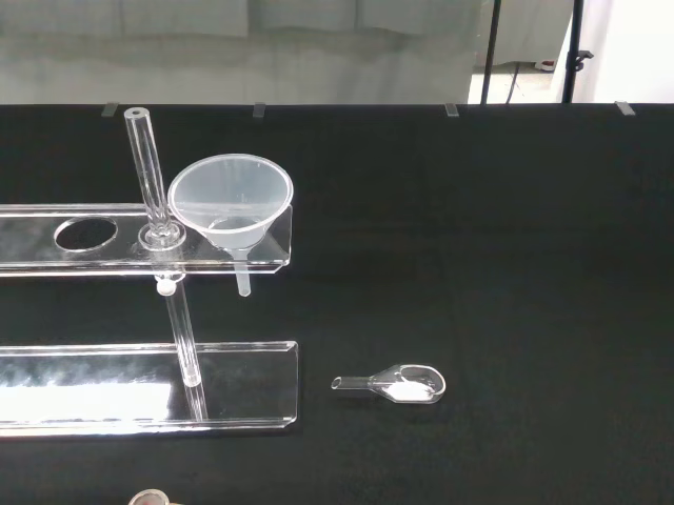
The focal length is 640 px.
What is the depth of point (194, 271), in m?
0.471
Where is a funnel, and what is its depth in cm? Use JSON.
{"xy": [228, 197], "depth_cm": 51.0}
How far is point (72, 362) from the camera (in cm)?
63.0
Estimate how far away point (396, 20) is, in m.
1.388
